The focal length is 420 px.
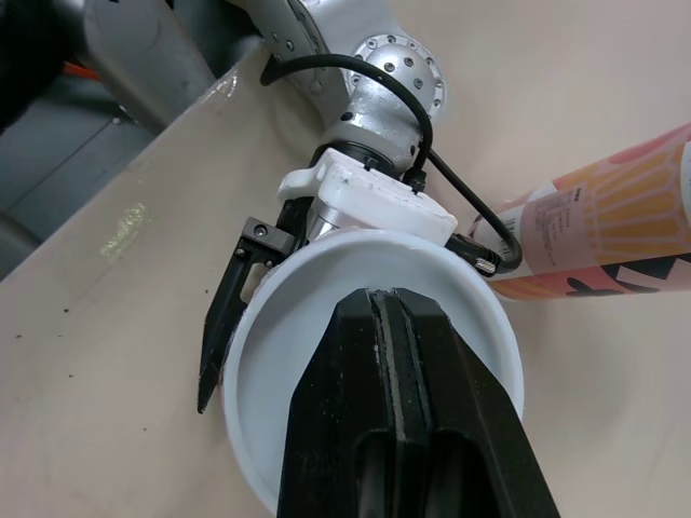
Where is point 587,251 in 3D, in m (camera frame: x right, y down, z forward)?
(0.106, -0.004, 0.185)

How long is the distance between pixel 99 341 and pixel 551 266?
22.2 cm

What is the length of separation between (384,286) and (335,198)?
41 mm

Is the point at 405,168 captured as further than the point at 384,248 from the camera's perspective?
Yes

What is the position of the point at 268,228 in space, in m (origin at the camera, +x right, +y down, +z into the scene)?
(-0.031, -0.013, 0.168)

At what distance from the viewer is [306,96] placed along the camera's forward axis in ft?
0.747

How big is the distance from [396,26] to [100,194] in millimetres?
167

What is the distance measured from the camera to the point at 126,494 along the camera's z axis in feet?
0.651

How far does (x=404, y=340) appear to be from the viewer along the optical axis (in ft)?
0.230

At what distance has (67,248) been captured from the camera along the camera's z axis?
20.0 cm

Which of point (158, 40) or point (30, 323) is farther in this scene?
point (158, 40)

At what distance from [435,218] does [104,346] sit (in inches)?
6.56

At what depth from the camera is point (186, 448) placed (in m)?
0.208

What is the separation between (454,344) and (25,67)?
325mm

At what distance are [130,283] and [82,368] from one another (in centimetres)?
4.5

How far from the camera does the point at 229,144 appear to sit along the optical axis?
229mm

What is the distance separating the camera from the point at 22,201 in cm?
84.7

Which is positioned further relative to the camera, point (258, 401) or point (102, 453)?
point (102, 453)

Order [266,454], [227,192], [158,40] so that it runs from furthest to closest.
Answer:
1. [158,40]
2. [227,192]
3. [266,454]

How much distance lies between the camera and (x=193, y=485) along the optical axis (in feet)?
0.679

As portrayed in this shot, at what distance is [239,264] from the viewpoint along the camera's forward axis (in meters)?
0.171

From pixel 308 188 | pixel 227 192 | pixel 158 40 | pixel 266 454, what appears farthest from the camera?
pixel 158 40

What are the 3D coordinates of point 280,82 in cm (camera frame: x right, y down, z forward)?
(-3.9, -10.3, 24.2)
